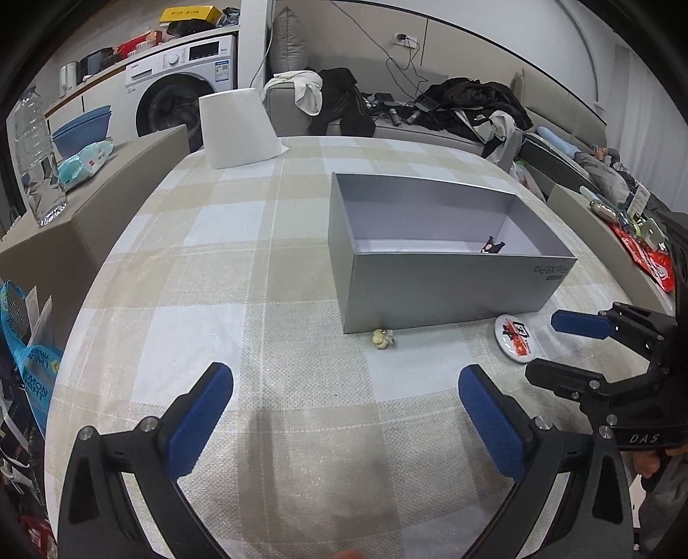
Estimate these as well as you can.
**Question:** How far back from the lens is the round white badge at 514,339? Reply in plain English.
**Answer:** About 160 millimetres.

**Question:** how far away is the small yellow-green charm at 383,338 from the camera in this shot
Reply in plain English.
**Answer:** It's 156 millimetres away.

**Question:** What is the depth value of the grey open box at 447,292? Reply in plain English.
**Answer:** It's roughly 146 millimetres from the lens.

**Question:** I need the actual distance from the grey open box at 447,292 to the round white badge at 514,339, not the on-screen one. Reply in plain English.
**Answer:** 72 millimetres

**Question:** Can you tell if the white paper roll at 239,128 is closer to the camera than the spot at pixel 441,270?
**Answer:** no

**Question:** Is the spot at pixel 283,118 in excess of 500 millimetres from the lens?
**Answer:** yes

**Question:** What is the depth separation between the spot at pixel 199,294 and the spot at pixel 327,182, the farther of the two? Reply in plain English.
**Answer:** I'd say 140 millimetres.

